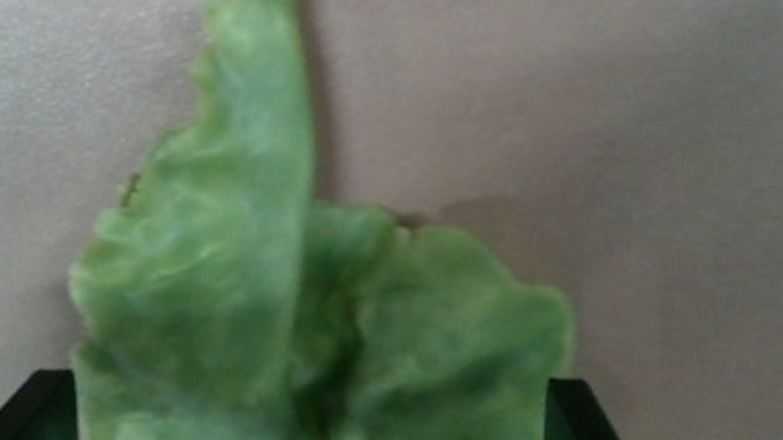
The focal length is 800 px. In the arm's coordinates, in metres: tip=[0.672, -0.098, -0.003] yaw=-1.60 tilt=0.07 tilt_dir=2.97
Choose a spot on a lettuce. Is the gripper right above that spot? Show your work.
Lettuce: at (313, 375)
Where the gripper would land: (312, 417)
Error right in the picture: about 0.001 m
Error up in the picture: about 0.011 m
Picture right, in the arm's axes = (cos(yaw), sin(yaw)) = (cos(-1.60), sin(-1.60)) = (-0.029, -1.000)
Picture up, in the arm's axes = (-sin(yaw), cos(yaw)) = (1.000, -0.029)
Move = error right * picture right + error up * picture up = 0.001 * (-0.029, -1.000) + 0.011 * (1.000, -0.029) = (0.011, -0.001) m
Target = tip + move = (0.672, -0.098) + (0.011, -0.001) = (0.683, -0.099) m
Length of the move = sqrt(0.011^2 + (-0.001)^2) = 0.011 m
Lined up (within 0.02 m)? 0.011 < 0.02, so yes
